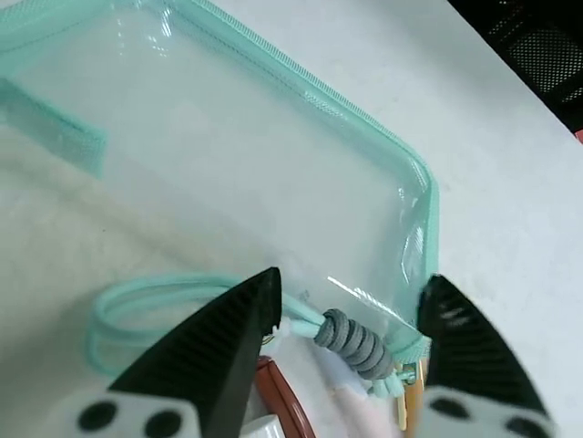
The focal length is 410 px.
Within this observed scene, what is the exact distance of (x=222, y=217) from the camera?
0.194 meters

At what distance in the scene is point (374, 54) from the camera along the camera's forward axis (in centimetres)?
30.7

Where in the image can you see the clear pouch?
(228, 155)

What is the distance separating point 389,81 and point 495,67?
15.3 cm

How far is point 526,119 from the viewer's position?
0.377 metres

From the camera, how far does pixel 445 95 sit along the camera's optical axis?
0.331m

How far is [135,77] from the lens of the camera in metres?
0.200

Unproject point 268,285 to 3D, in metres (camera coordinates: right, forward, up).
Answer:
(-0.010, 0.123, -0.020)

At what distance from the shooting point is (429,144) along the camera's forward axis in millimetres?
295

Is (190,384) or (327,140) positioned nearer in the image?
(190,384)

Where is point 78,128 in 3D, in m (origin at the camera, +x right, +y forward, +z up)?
(-0.095, 0.178, 0.039)

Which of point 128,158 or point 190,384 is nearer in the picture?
point 190,384

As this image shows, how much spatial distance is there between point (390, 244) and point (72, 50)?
19.0cm

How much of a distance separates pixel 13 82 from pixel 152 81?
0.058 m

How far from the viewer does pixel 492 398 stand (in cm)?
7.8

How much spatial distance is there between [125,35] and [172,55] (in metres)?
0.024

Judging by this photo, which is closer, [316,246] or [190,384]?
[190,384]

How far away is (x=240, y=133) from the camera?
0.716ft
